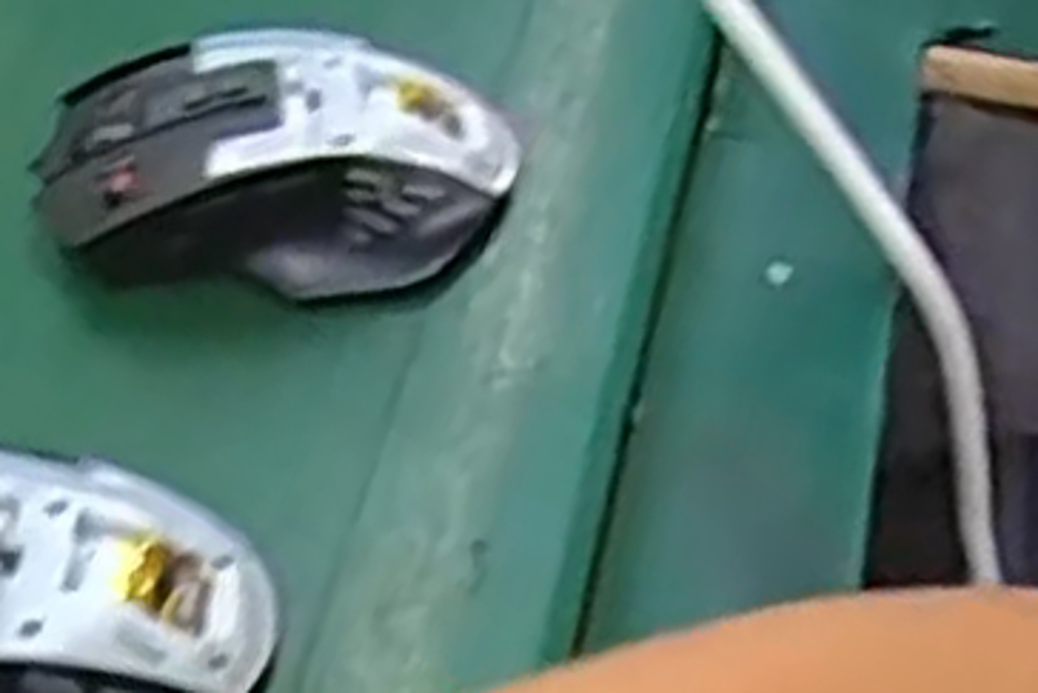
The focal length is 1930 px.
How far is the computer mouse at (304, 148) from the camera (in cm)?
47.8
